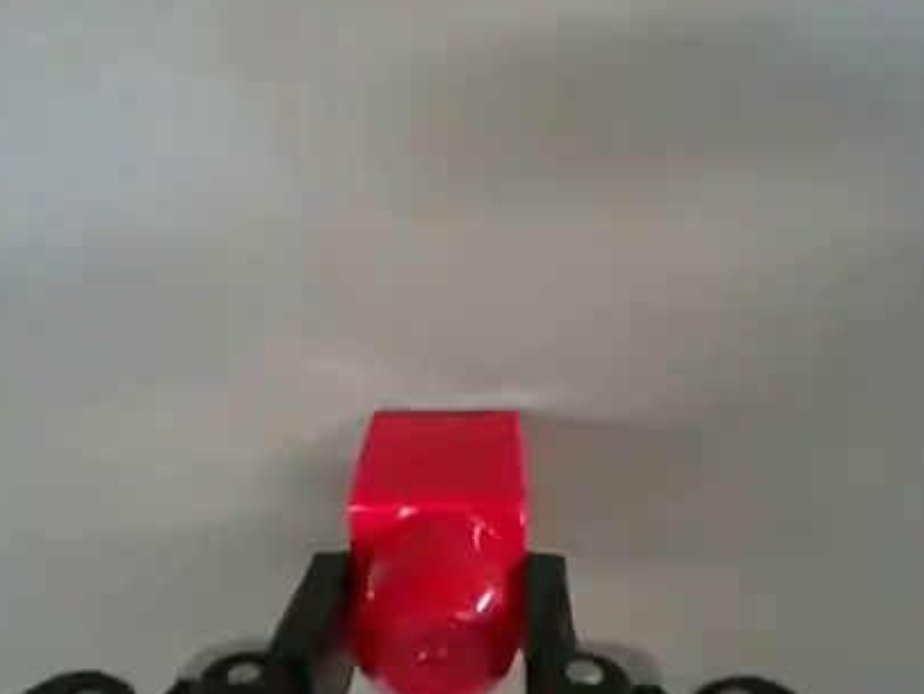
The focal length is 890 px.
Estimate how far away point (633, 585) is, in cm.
18.9
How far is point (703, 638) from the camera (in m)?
0.19
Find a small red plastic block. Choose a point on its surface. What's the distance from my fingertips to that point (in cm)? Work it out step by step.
Where the fingertips would meet: pixel (440, 601), depth ≈ 15.6 cm
Small red plastic block: pixel (441, 489), depth ≈ 15.0 cm
Forward = object depth − fingertip depth = 15.0 − 15.6 = -0.6 cm
Right of the fingertips ≈ 0.0 cm
Down from the fingertips ≈ -2.1 cm
Straight-line distance = √(forward² + right² + down²) = √((-0.6)² + 0.0² + (-2.1)²) = 2.2 cm
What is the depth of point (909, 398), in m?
0.18
